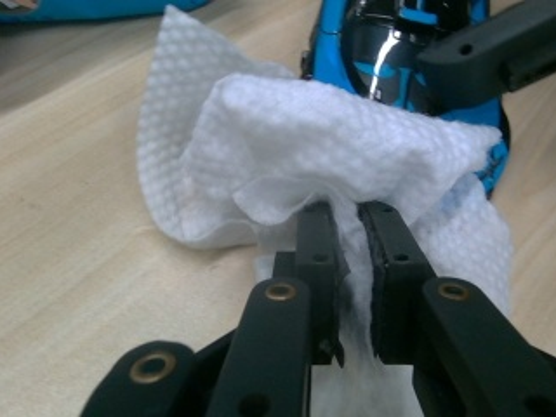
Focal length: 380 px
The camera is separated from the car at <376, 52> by 117 mm.
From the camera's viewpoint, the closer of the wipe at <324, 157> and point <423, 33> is the wipe at <324, 157>.
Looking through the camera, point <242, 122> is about 81 mm away.
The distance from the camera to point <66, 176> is 121 mm.
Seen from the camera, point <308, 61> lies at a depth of 123 mm.
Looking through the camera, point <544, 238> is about 122 mm away.
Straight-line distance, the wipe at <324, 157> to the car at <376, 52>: 58 mm.
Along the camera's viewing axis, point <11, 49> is 140 mm out.
